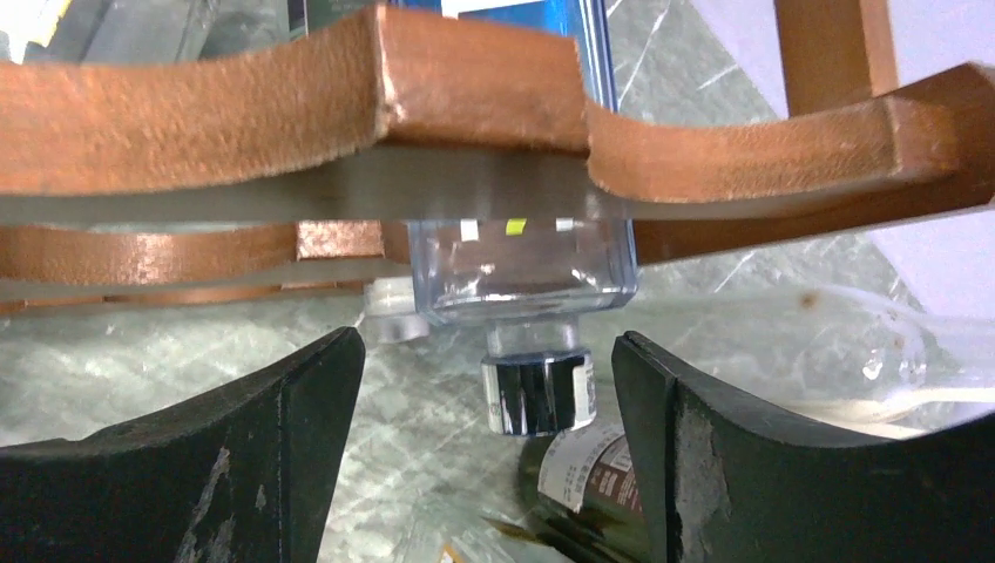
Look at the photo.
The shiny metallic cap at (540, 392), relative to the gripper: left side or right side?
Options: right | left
right
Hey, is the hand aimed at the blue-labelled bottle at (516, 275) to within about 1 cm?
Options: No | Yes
No
